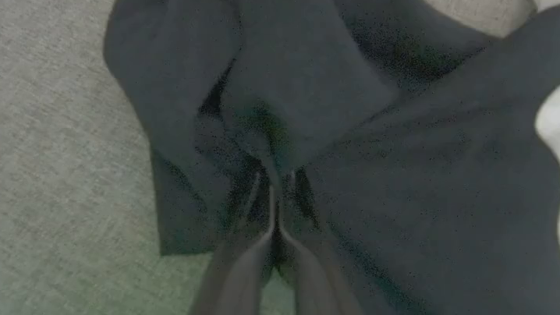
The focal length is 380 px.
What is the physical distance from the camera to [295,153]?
11.8 cm

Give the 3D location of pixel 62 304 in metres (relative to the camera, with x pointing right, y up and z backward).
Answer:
(-0.057, -0.038, -0.097)

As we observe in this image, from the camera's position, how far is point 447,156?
0.128 metres

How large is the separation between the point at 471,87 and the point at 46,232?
0.460 ft

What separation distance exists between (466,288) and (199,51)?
0.109 metres

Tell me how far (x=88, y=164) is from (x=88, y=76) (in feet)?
0.103

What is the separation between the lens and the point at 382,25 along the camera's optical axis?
0.137m

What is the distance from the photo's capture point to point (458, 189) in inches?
4.88

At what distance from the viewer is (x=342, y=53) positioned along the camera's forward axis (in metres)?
0.126

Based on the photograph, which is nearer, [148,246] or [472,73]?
[148,246]

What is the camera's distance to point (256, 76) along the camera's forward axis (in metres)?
0.119

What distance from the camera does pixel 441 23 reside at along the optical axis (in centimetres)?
13.9

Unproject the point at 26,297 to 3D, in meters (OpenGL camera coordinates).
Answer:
(-0.066, -0.037, -0.096)

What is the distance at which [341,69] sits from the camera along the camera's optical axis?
0.125 m

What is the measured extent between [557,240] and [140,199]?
0.127 metres

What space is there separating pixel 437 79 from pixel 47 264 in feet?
0.444

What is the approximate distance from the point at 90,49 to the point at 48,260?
69 millimetres

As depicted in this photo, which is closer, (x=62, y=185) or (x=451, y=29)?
(x=62, y=185)

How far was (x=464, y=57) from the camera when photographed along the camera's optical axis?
137mm

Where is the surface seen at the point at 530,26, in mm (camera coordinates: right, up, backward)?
(90, 47, -138)

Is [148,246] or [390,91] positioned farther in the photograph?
[390,91]
